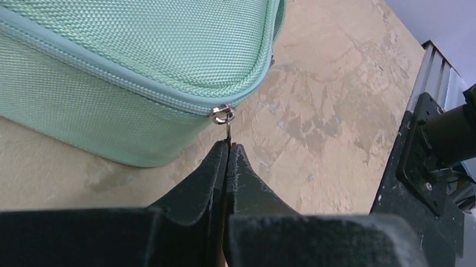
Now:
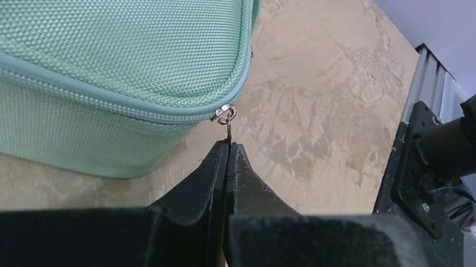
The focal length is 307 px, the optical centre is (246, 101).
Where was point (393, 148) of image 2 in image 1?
[399, 133]
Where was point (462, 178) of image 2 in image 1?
[463, 163]
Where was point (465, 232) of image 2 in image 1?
[466, 214]
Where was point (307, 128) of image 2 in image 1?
[319, 108]
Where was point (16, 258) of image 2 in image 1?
on the gripper
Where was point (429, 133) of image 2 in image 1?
[433, 120]
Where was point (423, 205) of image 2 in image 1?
[426, 184]
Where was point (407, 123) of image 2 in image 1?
[412, 112]
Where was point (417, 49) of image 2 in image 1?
[423, 45]
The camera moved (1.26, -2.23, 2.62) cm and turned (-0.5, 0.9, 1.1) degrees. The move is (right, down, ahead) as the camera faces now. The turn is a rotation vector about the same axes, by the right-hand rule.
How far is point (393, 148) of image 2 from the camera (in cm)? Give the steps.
Match in image 1: (399, 133)
Lens distortion: small
With the camera's turn undone = (399, 133) rotated by (0.5, -0.9, -1.1) degrees = (393, 127)
Parallax in y = 127 - 148 = -21 px
Pixels from centre = 127 - 101 = 26 px
Depth = (focal length * move down - pixels from centre * move ahead) / parallax = (307 * (-2.23) - 26 * 2.62) / (-21) = (-684.61 - 68.12) / (-21) = -752.73 / (-21) = 35.8 cm
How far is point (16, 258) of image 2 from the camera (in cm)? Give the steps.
Match in image 1: it moves with the camera, so can't triangulate
Depth by eye: about 3.0 cm
